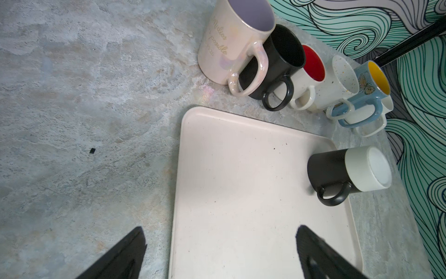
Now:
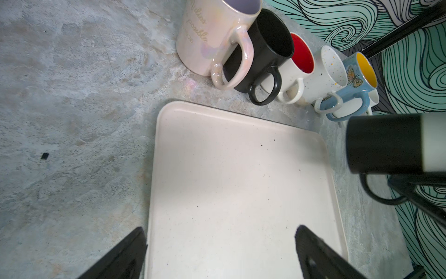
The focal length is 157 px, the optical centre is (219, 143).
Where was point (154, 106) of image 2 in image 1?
[178, 111]
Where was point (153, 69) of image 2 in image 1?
[177, 79]
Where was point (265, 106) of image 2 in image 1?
[278, 112]
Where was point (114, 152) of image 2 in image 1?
[145, 150]
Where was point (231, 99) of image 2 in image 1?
[245, 105]
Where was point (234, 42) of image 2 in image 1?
[251, 55]
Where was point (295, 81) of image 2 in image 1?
[307, 88]
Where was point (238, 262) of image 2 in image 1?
[252, 257]
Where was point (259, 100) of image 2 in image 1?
[272, 106]
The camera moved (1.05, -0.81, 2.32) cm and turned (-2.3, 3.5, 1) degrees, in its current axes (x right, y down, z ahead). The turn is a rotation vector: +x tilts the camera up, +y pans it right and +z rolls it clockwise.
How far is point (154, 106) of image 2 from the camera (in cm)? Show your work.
Match in image 1: (178, 111)
Lens distortion: small
Corrected for the turn = (178, 111) rotated by (2.3, -3.5, -1) degrees = (167, 105)
Parallax in x = 167 − 154 = 13 px
Pixels from centre = 167 − 219 = -52 px
Depth = (focal length × move right − pixels from centre × move ahead) ÷ parallax = (157 × 1.05 − (-52) × 2.32) ÷ 13 = (164.85 − (-120.64)) ÷ 13 = 285.49 ÷ 13 = 22.0 cm
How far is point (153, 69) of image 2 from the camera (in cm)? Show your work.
Match in image 1: (177, 79)
Lens distortion: small, but non-square pixels can throw off triangulation
Estimated depth ≈ 23.5 cm
